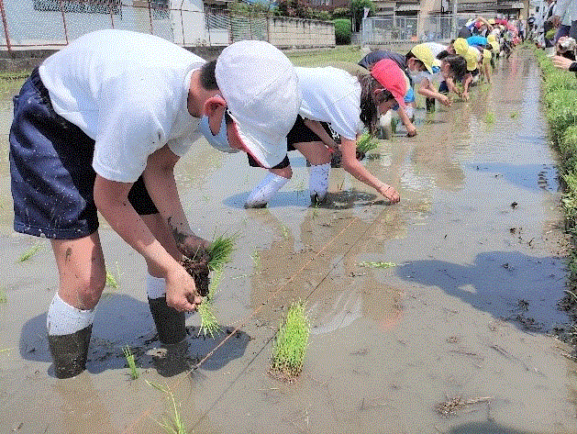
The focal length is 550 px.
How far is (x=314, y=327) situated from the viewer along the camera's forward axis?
2.53m

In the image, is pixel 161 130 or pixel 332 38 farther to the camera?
pixel 332 38

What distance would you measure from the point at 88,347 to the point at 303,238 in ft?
5.63

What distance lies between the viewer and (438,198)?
4.35m

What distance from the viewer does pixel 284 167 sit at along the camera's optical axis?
3.88 metres

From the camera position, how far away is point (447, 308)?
2.62 m

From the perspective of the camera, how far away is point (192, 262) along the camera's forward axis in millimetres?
2100

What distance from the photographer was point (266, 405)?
1.99 m

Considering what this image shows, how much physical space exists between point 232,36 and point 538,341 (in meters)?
25.7

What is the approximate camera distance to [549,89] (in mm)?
9812

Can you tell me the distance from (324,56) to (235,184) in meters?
21.6

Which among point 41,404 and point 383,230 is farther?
point 383,230

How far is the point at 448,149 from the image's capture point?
6164mm

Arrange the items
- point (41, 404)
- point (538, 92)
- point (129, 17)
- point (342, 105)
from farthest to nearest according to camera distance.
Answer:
1. point (129, 17)
2. point (538, 92)
3. point (342, 105)
4. point (41, 404)

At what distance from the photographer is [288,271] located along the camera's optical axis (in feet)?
10.4

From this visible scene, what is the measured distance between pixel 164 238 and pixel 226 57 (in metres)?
0.93

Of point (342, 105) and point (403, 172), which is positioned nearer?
point (342, 105)

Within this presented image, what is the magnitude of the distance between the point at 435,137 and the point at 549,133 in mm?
1327

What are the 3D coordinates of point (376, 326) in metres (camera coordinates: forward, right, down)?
(2.51, 0.40, 0.50)

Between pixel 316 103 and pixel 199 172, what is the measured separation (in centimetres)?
188

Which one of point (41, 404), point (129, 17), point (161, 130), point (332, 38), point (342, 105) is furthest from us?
point (332, 38)

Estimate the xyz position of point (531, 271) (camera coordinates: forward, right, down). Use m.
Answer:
(2.97, 1.31, 0.29)

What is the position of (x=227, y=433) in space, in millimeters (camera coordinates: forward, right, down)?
(1871, -208, 733)
